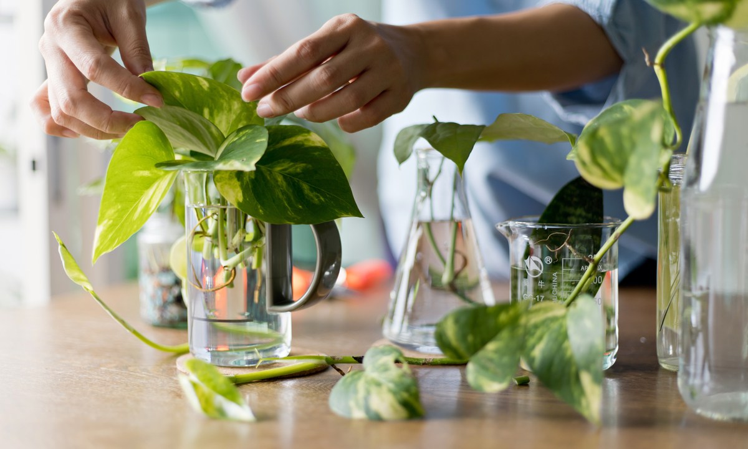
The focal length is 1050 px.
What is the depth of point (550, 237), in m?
0.71
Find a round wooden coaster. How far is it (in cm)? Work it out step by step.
Pixel: (262, 366)
Edges: (176, 366), (326, 365)
Span in pixels = sqrt((326 - 176)**2 + (366 - 365)**2) = 150 px
Actual span ~ 10.6 cm
Depth = focal length * actual span / span in pixels = 1050 * 10.6 / 150 = 74.2 cm
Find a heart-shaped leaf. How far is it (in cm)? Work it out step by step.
Pixel: (291, 181)
Edges: (214, 178), (349, 186)
Span in pixels = sqrt((349 - 214)**2 + (186 - 178)**2) = 135 px
Actual span ~ 8.9 cm
Depth = focal length * actual span / span in pixels = 1050 * 8.9 / 135 = 69.2 cm
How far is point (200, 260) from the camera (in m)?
0.74
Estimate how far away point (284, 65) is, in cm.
73.0
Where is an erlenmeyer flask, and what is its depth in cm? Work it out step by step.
Pixel: (435, 258)
Edges: (422, 351), (449, 161)
Span in pixels = sqrt((449 - 422)**2 + (351 - 161)**2) = 192 px
Actual span ~ 14.8 cm
Depth = focal length * actual span / span in pixels = 1050 * 14.8 / 192 = 80.9 cm
